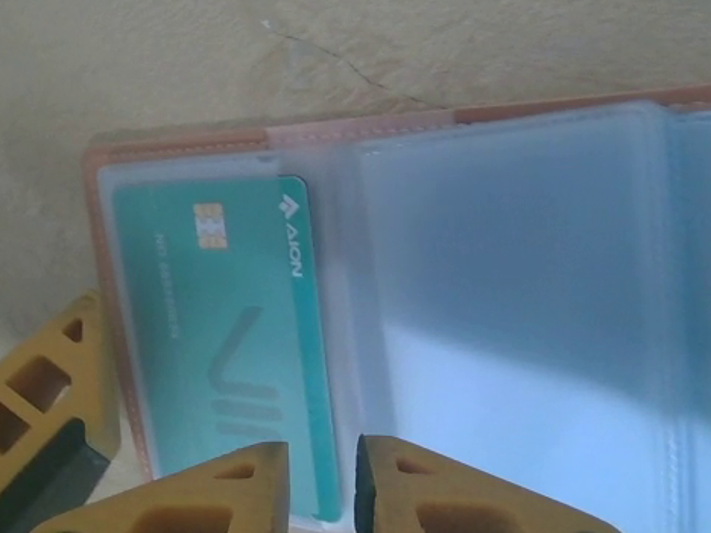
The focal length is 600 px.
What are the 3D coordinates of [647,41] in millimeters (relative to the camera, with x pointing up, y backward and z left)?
(39, -105, -51)

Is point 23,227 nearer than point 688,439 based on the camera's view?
No

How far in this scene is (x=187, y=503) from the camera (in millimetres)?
71

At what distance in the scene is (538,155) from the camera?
11.2 cm

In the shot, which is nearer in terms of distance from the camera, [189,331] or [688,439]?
[688,439]

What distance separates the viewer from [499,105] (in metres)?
0.12

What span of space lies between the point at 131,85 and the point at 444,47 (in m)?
0.08

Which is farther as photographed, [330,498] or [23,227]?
[23,227]

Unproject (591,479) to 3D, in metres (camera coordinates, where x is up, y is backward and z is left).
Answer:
(-0.042, -0.122, -0.047)

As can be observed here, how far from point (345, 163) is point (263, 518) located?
0.08 meters

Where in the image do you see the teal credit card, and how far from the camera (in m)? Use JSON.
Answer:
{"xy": [228, 345], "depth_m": 0.148}

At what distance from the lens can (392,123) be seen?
0.13 meters

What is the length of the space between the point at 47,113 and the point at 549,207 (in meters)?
0.14

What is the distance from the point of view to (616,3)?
0.347ft

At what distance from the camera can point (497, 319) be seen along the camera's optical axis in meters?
0.12

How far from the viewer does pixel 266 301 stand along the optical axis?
0.462 feet

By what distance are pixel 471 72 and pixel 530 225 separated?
32mm

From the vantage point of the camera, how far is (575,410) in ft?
0.39
